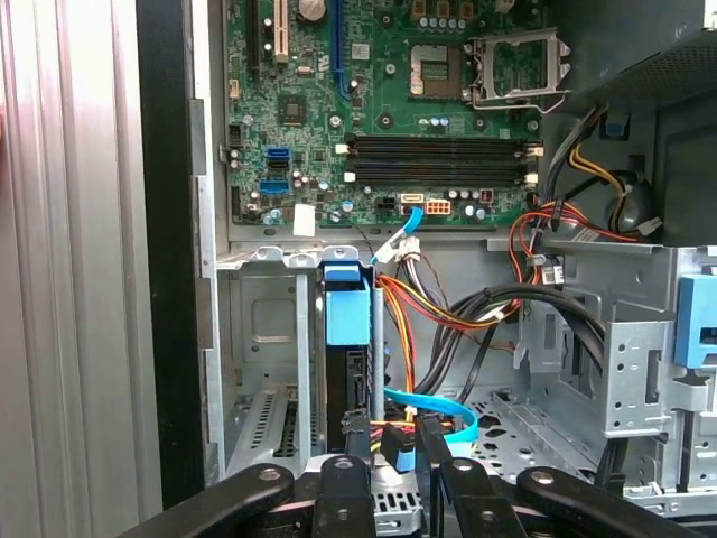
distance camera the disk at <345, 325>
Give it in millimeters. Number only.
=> 214
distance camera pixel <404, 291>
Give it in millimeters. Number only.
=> 306
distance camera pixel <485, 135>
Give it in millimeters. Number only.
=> 350
